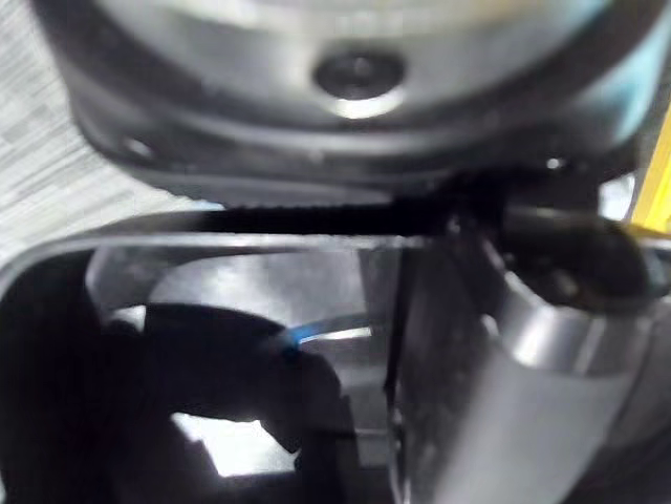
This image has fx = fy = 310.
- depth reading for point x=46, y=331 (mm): 107
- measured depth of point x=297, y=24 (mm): 91
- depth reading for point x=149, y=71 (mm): 101
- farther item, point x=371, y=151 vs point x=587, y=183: point x=587, y=183
